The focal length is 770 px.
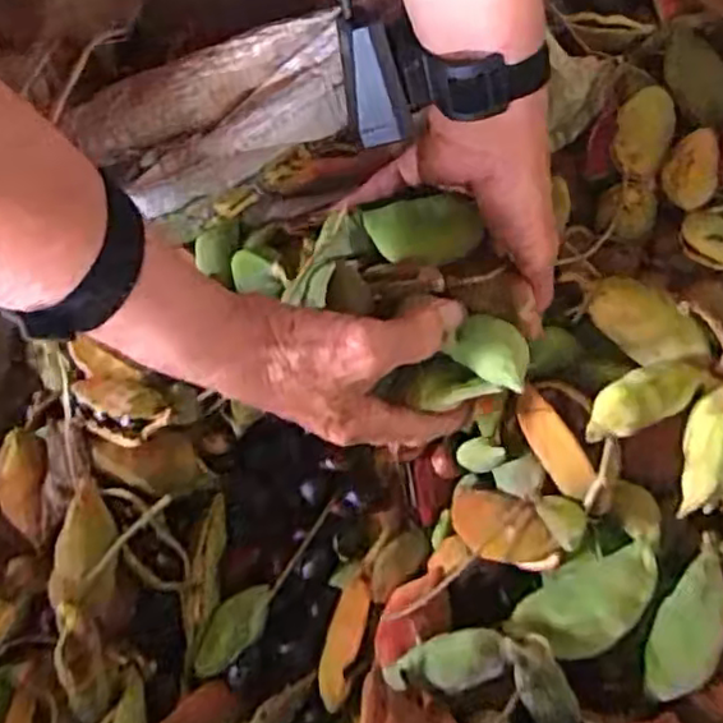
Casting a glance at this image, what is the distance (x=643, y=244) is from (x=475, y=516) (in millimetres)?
218

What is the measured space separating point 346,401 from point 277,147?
5.82 inches

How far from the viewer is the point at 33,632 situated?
1.892ft

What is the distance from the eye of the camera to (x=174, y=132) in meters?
0.409

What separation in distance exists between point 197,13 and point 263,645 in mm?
462

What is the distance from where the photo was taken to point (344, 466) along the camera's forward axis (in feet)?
1.867

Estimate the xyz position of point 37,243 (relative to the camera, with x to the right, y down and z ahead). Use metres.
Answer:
(-0.129, -0.051, 0.317)

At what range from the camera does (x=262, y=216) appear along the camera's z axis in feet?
1.784

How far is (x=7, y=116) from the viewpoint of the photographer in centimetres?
31.2

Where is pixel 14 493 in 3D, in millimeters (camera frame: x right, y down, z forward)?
(-231, 80, 569)

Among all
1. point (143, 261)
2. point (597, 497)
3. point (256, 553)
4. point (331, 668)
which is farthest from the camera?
point (256, 553)

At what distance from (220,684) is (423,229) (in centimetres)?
30.7

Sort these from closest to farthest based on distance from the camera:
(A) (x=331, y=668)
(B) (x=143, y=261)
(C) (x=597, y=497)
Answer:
(B) (x=143, y=261) → (C) (x=597, y=497) → (A) (x=331, y=668)

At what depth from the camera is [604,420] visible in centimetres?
45.6

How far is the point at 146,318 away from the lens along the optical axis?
364 mm

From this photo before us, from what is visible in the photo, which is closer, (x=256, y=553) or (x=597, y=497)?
(x=597, y=497)

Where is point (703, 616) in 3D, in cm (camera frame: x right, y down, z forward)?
(18.2, 12.8, 42.9)

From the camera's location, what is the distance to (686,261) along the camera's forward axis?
1.697ft

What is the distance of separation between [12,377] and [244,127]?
1.060ft

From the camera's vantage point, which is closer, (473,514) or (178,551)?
(473,514)

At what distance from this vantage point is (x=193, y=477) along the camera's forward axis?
57.6 cm

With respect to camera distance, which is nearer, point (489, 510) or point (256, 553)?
point (489, 510)

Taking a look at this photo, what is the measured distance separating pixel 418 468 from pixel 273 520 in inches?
4.23
